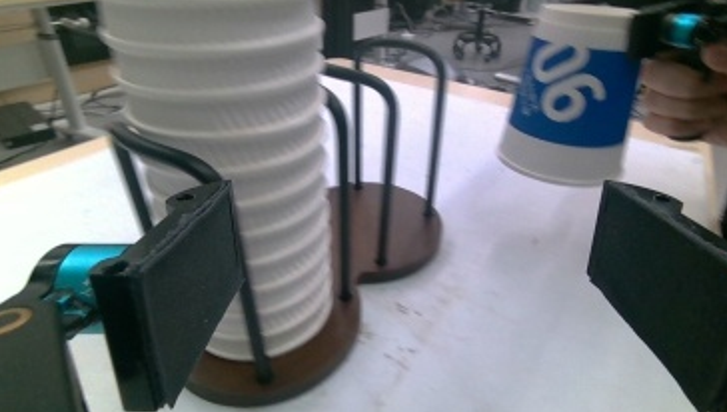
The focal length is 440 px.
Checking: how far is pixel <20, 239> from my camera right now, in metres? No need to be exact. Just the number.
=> 0.31
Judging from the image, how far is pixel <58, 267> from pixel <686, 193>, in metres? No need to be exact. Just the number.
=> 0.46
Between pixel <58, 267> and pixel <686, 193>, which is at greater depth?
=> pixel <686, 193>
